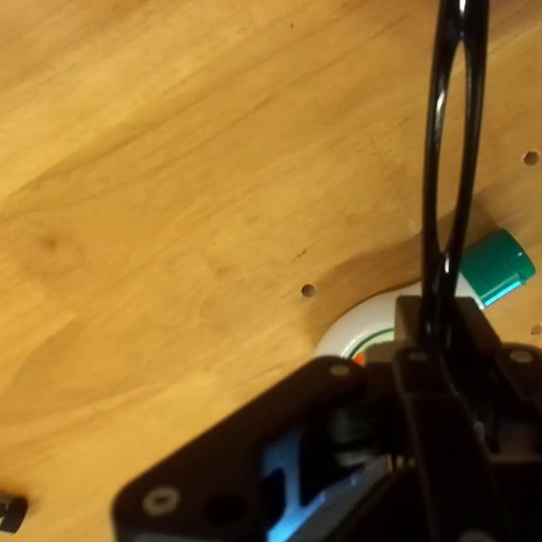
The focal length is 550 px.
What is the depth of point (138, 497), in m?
0.084
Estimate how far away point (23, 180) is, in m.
0.289
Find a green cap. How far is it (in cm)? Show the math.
Pixel: (497, 269)
Edges: (468, 283), (522, 248)
Size in pixels = sqrt((522 - 468)**2 + (283 - 248)**2) = 64 px
True size ~ 3.9 cm
Depth = focal length * true size / size in pixels = 550 * 3.9 / 64 = 33.5 cm
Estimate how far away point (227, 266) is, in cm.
33.6
